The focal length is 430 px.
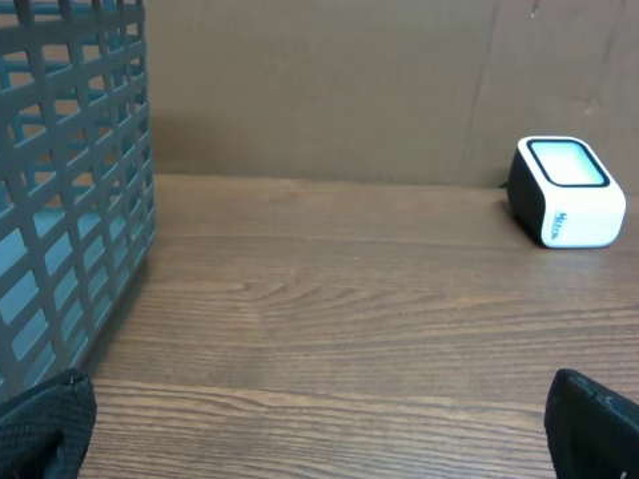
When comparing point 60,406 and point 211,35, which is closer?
point 60,406

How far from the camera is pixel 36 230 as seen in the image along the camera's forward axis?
0.202m

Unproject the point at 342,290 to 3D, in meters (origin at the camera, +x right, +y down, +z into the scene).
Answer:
(0.021, 0.047, 0.401)

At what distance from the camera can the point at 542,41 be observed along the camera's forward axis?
1.705 ft

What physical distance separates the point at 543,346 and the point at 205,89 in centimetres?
49.0

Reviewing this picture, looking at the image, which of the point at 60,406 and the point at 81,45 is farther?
the point at 81,45

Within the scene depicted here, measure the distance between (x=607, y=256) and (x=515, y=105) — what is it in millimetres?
220

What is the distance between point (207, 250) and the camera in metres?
0.454

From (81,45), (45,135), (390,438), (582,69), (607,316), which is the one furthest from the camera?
(582,69)

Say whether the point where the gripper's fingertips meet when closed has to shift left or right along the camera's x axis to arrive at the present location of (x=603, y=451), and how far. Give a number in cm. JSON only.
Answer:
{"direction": "right", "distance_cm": 5.1}

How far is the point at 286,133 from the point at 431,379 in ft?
1.292

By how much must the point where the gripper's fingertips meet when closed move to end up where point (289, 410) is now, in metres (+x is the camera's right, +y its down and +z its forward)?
(-0.018, 0.080, 0.192)

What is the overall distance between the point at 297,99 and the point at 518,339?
39.3cm

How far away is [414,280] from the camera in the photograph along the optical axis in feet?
1.374

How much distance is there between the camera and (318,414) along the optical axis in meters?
0.284

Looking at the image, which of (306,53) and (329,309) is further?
(306,53)

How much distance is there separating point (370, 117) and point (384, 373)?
14.48 inches

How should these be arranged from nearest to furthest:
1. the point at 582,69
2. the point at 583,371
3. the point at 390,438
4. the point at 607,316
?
the point at 390,438
the point at 583,371
the point at 607,316
the point at 582,69

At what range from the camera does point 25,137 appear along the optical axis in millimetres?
195

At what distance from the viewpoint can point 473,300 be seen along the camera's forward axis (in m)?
0.394

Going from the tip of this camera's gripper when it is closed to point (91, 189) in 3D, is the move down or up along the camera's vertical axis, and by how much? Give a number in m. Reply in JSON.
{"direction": "up", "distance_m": 0.064}

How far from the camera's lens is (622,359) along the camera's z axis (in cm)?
33.5

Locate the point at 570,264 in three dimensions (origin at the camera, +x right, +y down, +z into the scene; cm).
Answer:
(26.0, 2.6, 44.9)

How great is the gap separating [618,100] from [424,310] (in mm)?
410

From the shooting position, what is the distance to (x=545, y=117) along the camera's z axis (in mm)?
563

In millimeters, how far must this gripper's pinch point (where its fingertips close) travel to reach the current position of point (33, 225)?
172

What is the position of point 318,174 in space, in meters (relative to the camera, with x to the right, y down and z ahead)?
(-0.001, -0.092, 0.621)
